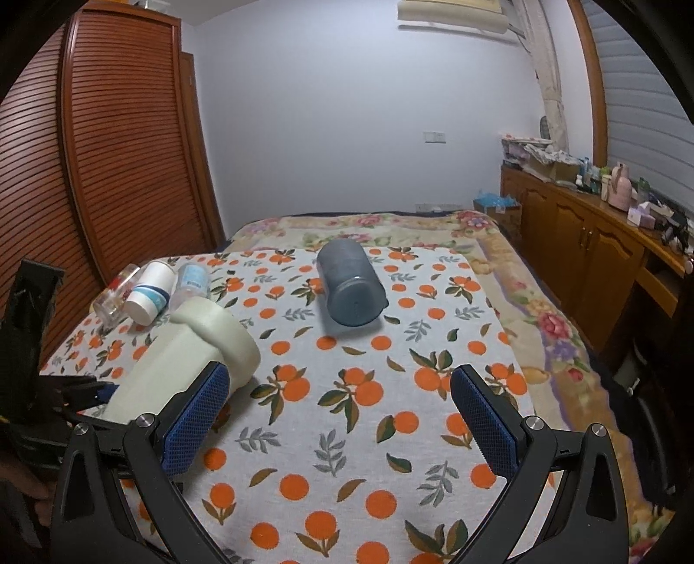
<question>How far away does the cup near (x=191, y=351) sit from the point where this was shot? In cm, please. If it isn't there, say can't see it.</question>
<answer>17.0 centimeters</answer>
<question>Give the pixel coordinates of a blue tumbler. If it isn't there, say can't see it.</question>
<answer>(x=351, y=282)</answer>
